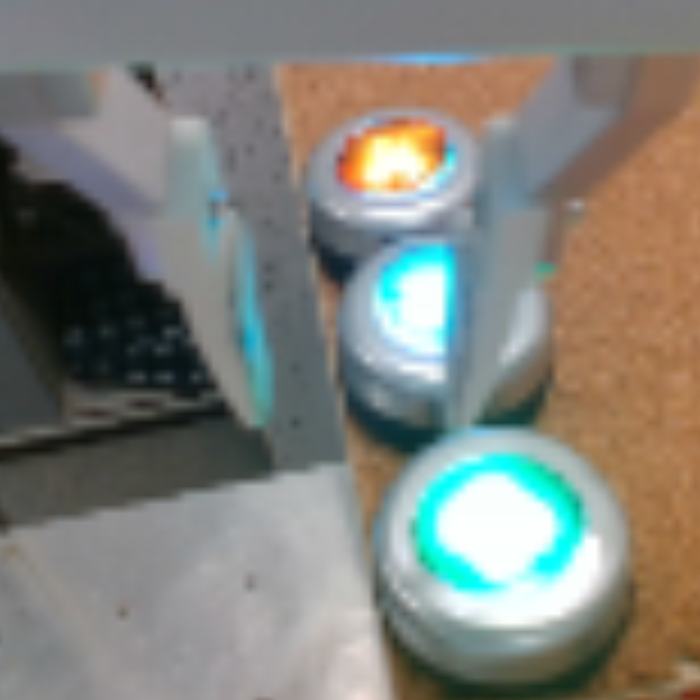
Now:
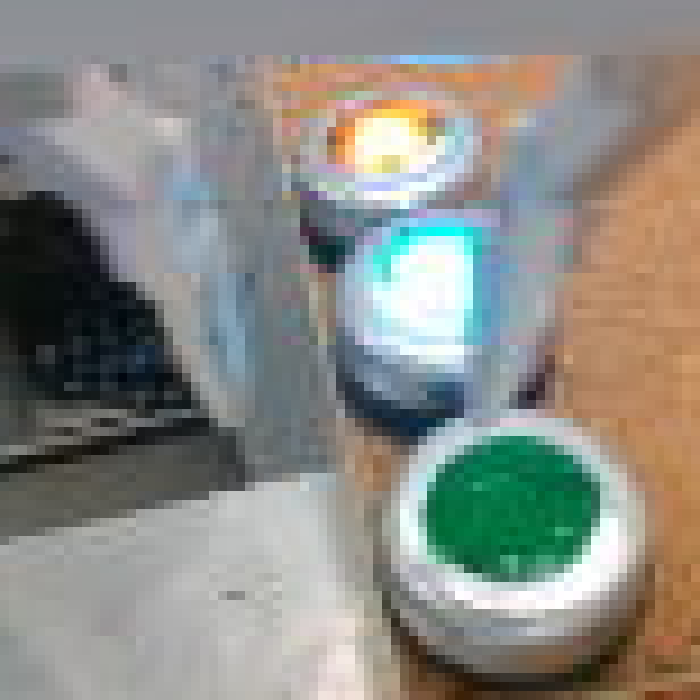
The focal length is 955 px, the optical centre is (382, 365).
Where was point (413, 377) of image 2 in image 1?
[412, 395]
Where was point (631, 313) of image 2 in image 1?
[628, 332]
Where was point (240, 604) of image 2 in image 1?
[257, 593]
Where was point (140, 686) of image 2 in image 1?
[159, 670]
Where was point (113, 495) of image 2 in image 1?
[138, 478]
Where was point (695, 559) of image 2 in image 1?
[677, 576]
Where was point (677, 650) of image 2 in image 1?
[657, 662]
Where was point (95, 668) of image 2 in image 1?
[116, 651]
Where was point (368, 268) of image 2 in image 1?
[373, 286]
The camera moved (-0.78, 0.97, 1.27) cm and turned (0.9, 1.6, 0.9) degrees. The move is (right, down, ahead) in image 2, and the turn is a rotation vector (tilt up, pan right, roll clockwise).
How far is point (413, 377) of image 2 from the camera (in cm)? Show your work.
Same point in image 1: (412, 395)
Lens distortion: small
Without the rotation = (412, 395) rotated by (-0.9, -1.6, -0.9) degrees = (386, 410)
Disparity in y = 410 - 377 = 33 px
Pixels from centre = 410 - 365 = 45 px
Depth = (focal length * move down - pixels from centre * move ahead) / disparity = (955 * 0.97 - 45 * 1.27) / 33 = (926.35 - 57.15) / 33 = 869.2 / 33 = 26.3 cm
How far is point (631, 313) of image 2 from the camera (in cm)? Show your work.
Same point in image 1: (628, 332)
Lens distortion: small
Without the rotation = (628, 332) rotated by (-0.9, -1.6, -0.9) degrees = (599, 344)
Disparity in x = 599 - 631 = -32 px
Pixels from centre = 599 - 382 = 217 px
Depth = (focal length * move right - pixels from centre * move ahead) / disparity = (955 * (-0.78) - 217 * 1.27) / (-32) = (-744.9 - 275.59) / (-32) = -1020.49 / (-32) = 31.9 cm
